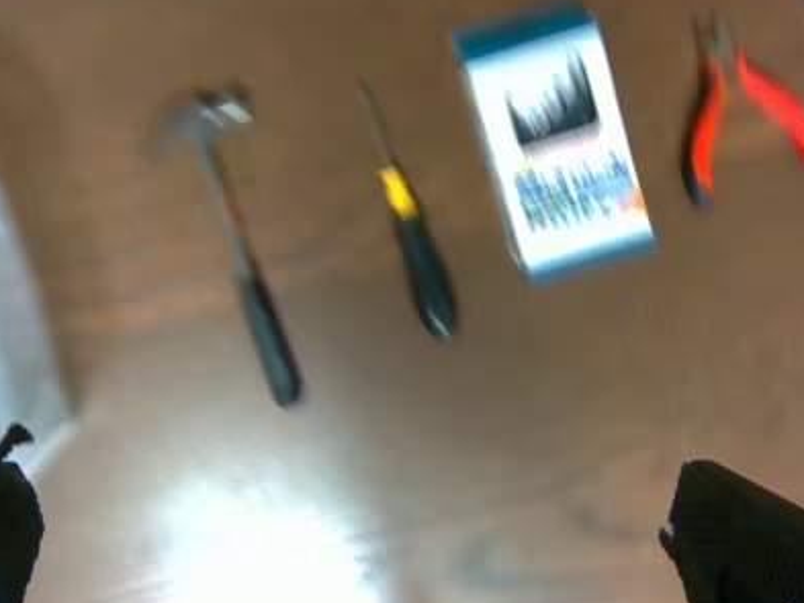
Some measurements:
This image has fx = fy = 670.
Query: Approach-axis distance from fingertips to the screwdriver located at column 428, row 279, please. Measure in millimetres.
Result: 273 mm.
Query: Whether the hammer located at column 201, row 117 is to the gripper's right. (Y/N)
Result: N.
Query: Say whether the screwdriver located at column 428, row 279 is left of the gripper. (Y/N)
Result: N.
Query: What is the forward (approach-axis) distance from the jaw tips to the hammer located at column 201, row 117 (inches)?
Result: 12.3 in.
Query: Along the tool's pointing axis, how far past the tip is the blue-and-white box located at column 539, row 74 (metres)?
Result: 0.308 m.
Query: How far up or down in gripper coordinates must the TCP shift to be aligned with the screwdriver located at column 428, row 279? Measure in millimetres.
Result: 88 mm down.
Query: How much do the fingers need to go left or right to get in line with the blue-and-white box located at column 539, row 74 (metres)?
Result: 0.104 m to the right.
